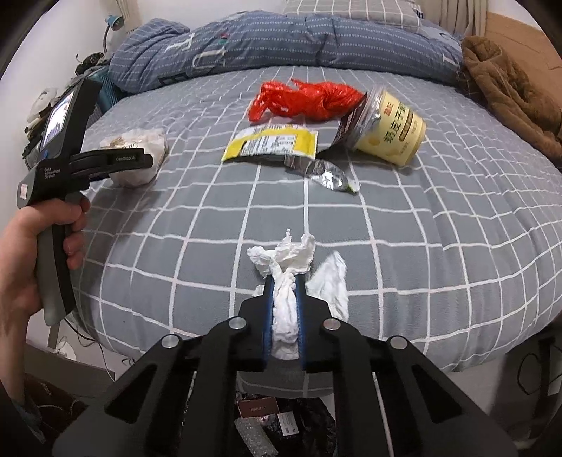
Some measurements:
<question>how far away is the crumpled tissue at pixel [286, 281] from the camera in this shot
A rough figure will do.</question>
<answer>The depth is 11 cm.</answer>
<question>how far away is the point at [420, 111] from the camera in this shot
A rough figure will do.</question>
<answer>The depth is 33 cm.</answer>
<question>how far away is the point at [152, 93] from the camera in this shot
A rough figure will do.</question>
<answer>The depth is 66 cm.</answer>
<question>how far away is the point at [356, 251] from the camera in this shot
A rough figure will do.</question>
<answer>The depth is 15 cm.</answer>
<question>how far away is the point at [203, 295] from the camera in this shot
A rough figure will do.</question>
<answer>The depth is 14 cm.</answer>
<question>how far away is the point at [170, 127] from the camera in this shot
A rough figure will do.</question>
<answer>The depth is 33 cm.</answer>
